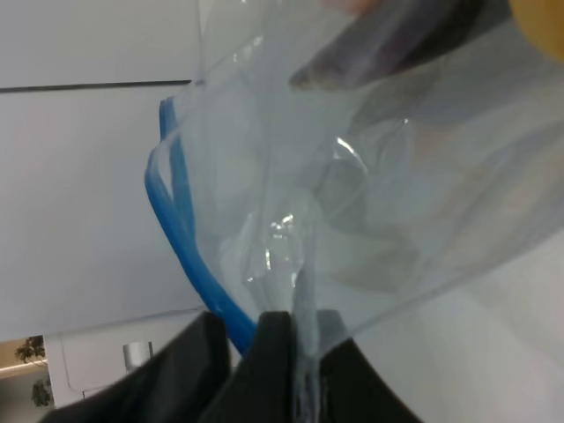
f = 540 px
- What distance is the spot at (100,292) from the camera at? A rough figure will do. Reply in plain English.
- Maybe 884mm.
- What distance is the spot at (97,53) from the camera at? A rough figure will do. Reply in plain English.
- Maybe 708mm.
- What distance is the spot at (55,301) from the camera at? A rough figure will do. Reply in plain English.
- Maybe 860mm.
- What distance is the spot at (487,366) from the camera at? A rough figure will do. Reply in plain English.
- Maybe 296mm.
